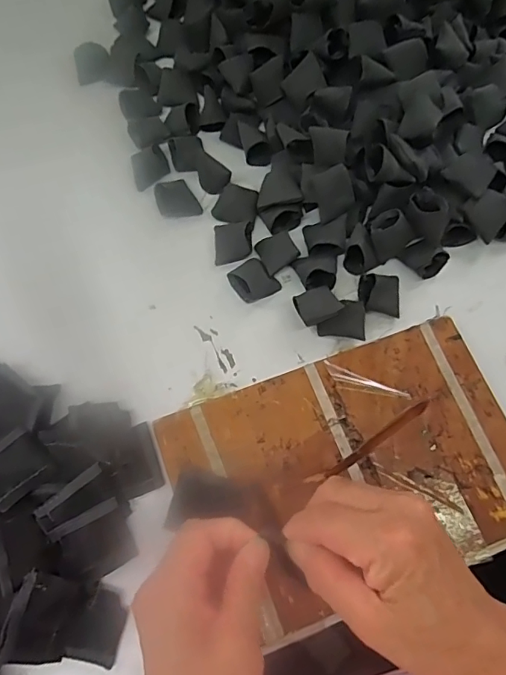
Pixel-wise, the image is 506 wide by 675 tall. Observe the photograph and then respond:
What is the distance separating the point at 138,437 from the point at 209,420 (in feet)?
0.20

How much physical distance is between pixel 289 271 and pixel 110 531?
0.880 feet

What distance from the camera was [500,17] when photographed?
0.54 m

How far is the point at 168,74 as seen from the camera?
0.51 m

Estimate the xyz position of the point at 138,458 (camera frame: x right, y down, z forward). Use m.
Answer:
(-0.091, 0.097, 0.386)

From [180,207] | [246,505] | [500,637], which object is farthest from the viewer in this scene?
[180,207]

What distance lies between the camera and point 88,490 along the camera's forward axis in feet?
1.20

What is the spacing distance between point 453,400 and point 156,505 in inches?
10.15

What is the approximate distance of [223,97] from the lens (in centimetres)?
49.3

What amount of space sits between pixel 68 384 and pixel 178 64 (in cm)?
36.2

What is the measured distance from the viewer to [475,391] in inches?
15.96

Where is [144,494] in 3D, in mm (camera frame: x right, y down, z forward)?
(-86, 124, 381)

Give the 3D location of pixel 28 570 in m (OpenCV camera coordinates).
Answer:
(-0.154, 0.159, 0.330)

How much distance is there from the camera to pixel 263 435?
39.0 centimetres

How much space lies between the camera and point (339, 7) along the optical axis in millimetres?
494

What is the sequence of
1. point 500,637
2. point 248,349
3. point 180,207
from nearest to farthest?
point 500,637 → point 248,349 → point 180,207

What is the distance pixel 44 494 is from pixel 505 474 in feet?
1.17

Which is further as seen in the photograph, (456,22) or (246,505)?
(456,22)

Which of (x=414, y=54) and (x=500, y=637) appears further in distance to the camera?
(x=414, y=54)

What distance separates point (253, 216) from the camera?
1.514 feet

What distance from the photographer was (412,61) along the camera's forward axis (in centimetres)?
47.2

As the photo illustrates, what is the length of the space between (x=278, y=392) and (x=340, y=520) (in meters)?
0.17
